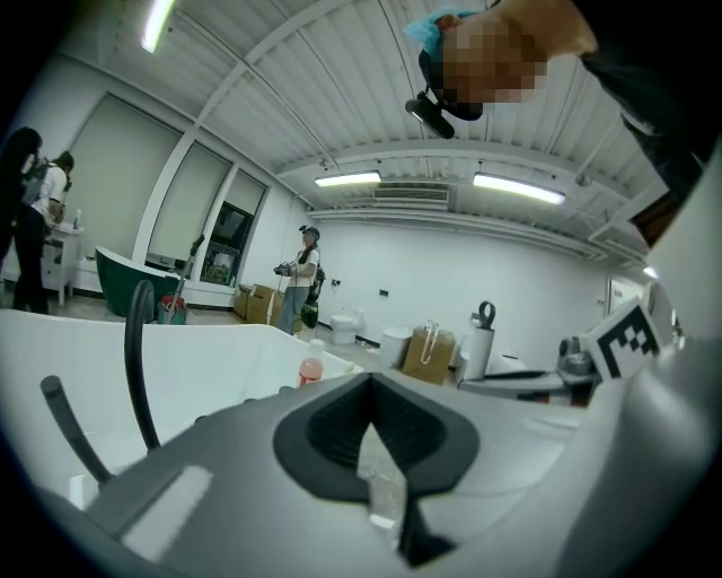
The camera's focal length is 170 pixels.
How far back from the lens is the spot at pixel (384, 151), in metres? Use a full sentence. The spot at pixel (384, 151) appears at a camera distance of 1.68 m.
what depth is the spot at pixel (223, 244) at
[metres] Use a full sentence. The distance between the camera and the spot at pixel (223, 244) comes out to 2.38 m.
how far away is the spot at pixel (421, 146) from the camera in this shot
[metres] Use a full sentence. The range from the camera to the spot at pixel (421, 146) is 1.50 m.
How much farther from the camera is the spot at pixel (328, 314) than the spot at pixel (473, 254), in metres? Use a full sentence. The depth gap between the spot at pixel (473, 254) and the farther spot at pixel (328, 314) is 0.87 m.
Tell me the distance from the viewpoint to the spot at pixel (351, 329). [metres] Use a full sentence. Seen from the camera, the spot at pixel (351, 329) lies at a depth of 2.76 m.
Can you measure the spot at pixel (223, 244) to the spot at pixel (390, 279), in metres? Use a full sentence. The estimated distance from the spot at pixel (390, 279) to the spot at pixel (223, 244) is 3.02 m.
